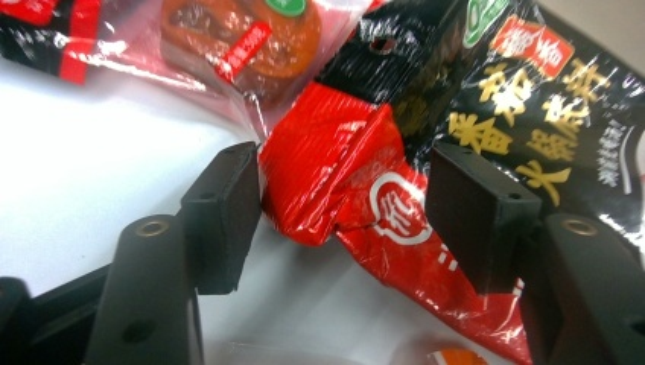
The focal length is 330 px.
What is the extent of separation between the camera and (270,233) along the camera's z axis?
119 mm

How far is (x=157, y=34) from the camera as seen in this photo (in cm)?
11.8

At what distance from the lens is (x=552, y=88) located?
13.6 cm

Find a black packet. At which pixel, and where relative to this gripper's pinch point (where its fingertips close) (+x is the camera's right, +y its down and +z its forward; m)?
(516, 98), offset (0.075, -0.030, 0.027)

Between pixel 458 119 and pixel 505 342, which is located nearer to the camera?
pixel 505 342

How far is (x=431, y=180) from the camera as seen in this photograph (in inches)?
3.89

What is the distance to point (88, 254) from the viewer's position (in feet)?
0.350

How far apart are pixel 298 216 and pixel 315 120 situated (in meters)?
0.034

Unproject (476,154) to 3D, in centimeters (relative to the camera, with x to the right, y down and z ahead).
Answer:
(4.4, -0.8, 9.3)

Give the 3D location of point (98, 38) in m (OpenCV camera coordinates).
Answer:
(-0.079, -0.051, 0.116)

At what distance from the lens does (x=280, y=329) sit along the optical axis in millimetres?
109

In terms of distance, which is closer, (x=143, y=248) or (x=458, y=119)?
(x=143, y=248)

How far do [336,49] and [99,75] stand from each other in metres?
0.094

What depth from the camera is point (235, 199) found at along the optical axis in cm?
7.6

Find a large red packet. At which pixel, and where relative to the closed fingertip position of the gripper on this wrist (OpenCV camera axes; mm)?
[343,175], offset (1, 3, -10)

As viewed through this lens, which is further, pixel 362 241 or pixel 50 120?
pixel 50 120

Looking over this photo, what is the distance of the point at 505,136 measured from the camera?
0.128 metres

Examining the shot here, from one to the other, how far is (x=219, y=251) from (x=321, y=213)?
0.104 ft

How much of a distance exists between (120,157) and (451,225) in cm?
11.4
